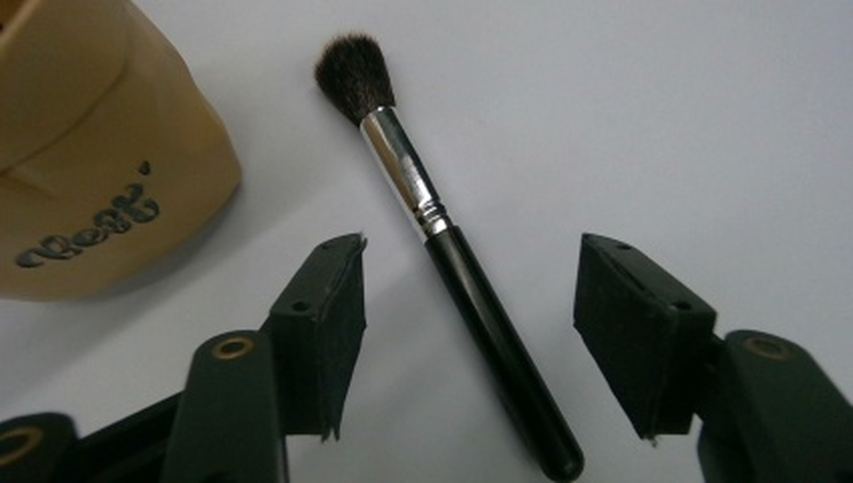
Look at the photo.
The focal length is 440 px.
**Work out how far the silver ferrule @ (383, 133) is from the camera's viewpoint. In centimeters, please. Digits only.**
13.7

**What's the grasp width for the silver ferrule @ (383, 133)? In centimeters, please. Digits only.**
1.1

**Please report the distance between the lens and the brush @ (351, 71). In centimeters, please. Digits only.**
14.1

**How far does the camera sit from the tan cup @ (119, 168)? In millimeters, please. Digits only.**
100

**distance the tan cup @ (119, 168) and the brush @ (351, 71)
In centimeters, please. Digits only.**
7.3

